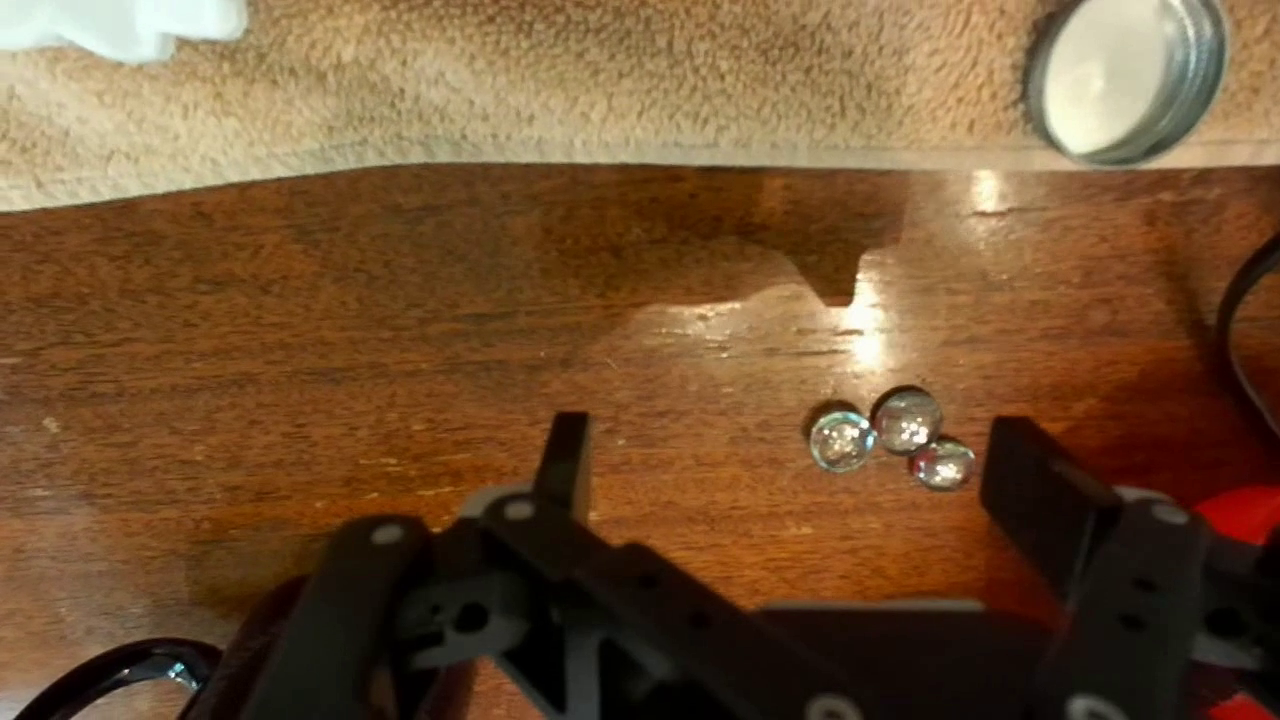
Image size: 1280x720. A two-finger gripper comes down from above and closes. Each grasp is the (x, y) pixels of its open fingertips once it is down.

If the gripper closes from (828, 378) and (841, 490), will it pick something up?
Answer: Yes

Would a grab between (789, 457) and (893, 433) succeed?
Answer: No

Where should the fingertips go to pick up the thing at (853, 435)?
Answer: [[804, 510], [881, 354]]

